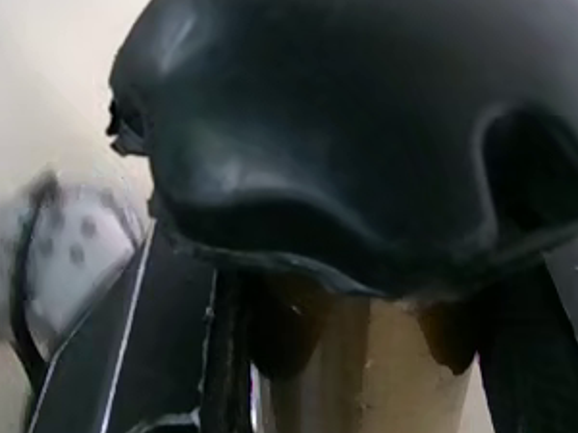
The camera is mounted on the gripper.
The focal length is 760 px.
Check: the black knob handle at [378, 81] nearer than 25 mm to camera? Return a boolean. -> False
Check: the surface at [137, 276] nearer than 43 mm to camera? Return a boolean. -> False
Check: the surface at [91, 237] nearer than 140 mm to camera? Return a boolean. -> False
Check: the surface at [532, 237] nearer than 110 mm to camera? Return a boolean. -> True
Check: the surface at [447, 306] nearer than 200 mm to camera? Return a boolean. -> True
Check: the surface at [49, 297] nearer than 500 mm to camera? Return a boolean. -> True
